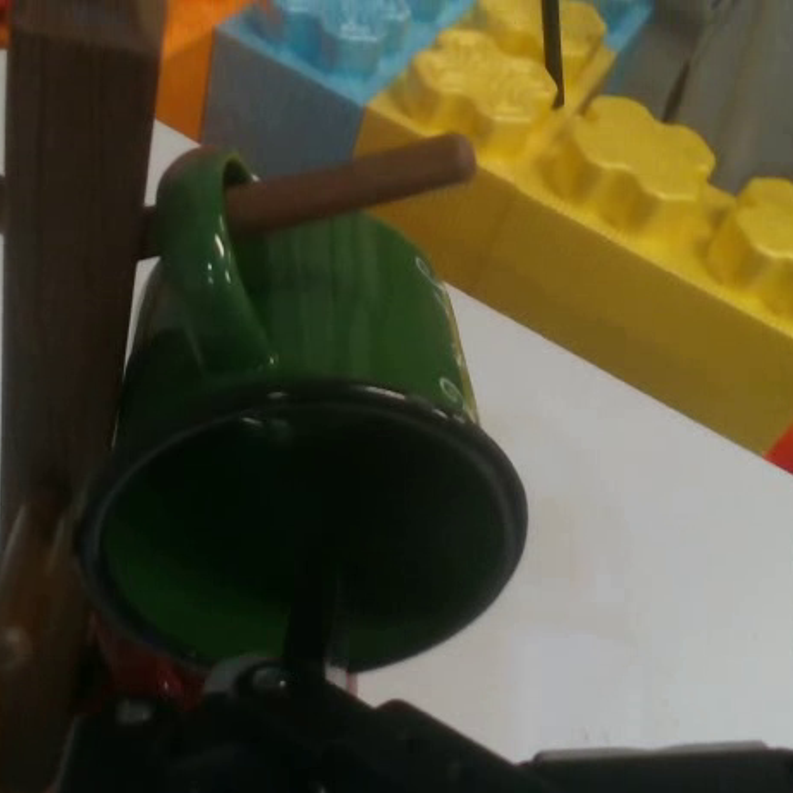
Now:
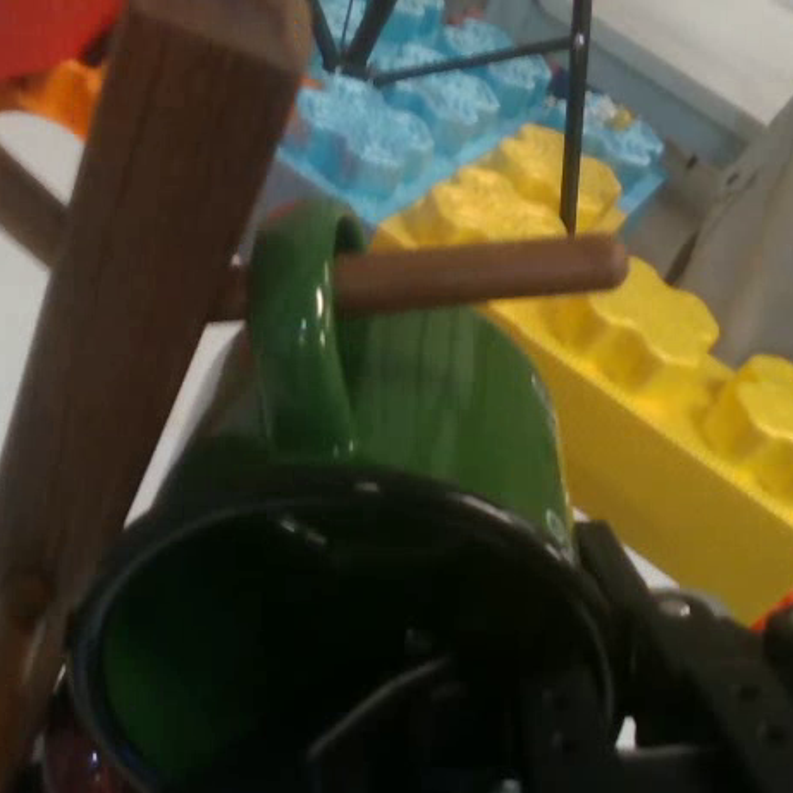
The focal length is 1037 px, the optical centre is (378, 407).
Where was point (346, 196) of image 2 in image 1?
[330, 80]
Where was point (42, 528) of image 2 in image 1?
[45, 440]
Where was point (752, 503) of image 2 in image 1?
[761, 326]
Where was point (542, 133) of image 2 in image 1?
out of view
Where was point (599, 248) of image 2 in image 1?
[448, 148]
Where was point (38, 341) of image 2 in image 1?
[6, 293]
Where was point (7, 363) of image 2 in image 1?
hidden
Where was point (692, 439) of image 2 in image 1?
[696, 273]
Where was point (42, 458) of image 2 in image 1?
[31, 384]
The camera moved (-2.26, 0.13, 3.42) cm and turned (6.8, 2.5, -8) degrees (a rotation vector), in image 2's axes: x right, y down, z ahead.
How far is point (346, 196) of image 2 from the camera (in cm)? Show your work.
Same point in image 1: (330, 80)
Lens distortion: small
With the camera's turn undone = (330, 80) rotated by (-6.8, -2.5, 8) degrees = (323, 204)
Parallax in x = 323 - 346 = -23 px
Pixels from centre = 323 - 378 = -55 px
Depth = (focal length * move right - pixels from centre * move ahead) / parallax = (1037 * (-2.26) - (-55) * 3.42) / (-23) = (-2343.62 - (-188.1)) / (-23) = -2155.52 / (-23) = 93.7 cm
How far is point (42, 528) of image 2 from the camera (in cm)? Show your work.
Same point in image 1: (45, 440)
Lens distortion: small
With the camera's turn undone = (45, 440) rotated by (-6.8, -2.5, 8) degrees = (-19, 514)
Parallax in x = -19 - 42 = -61 px
Pixels from centre = -19 - 378 = -397 px
Depth = (focal length * move right - pixels from centre * move ahead) / parallax = (1037 * (-2.26) - (-397) * 3.42) / (-61) = (-2343.62 - (-1357.74)) / (-61) = -985.88 / (-61) = 16.2 cm
